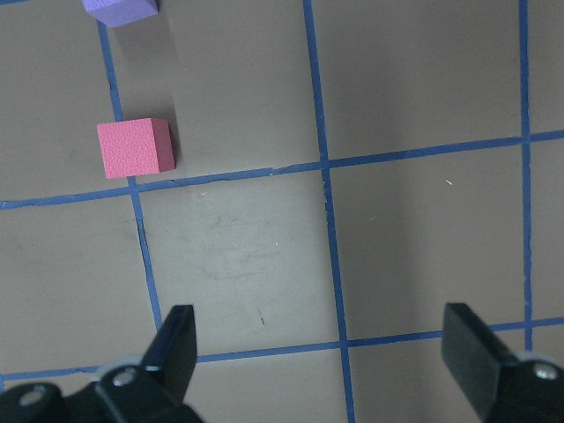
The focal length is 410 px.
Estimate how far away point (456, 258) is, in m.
0.520
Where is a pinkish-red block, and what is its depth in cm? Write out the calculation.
Position in the image: (136, 147)
Opposite edges: (101, 151), (171, 143)
Apparent size = sqrt((171 - 101)^2 + (151 - 143)^2) = 70 px
Actual size ≈ 7.8 cm
Depth = focal length * actual size / apparent size = 410 * 7.8 / 70 = 45.7 cm
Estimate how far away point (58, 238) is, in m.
0.528
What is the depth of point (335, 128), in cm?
49.4
